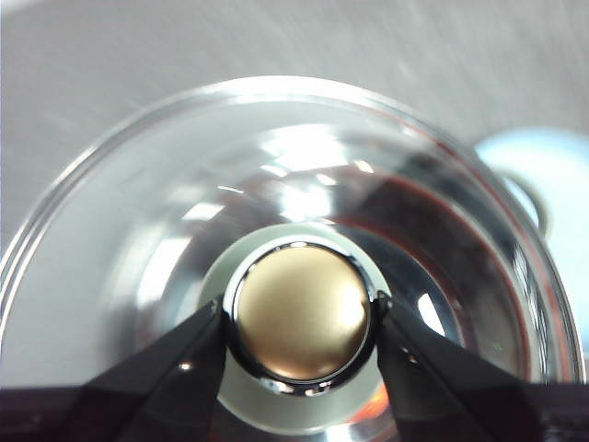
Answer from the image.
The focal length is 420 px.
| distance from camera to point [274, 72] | 502 millimeters |
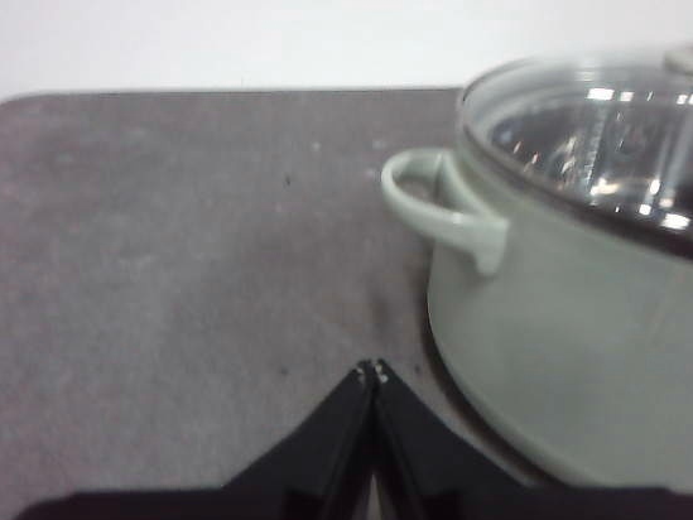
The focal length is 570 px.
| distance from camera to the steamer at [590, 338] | 196 millimeters |
